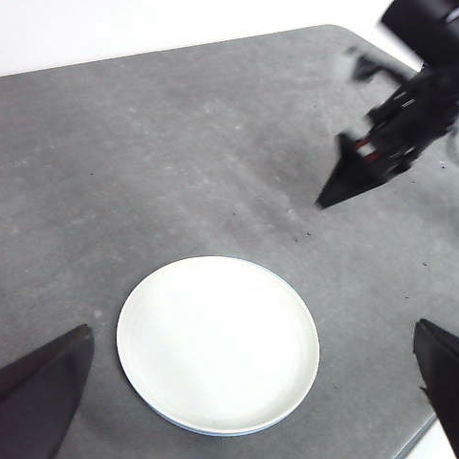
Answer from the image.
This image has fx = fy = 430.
How far should you strafe to line up with the white plate at (217,341), in meters?
0.042 metres to the left
Find the depth of the white plate at (217,341). Answer in meters.
approximately 0.463 metres
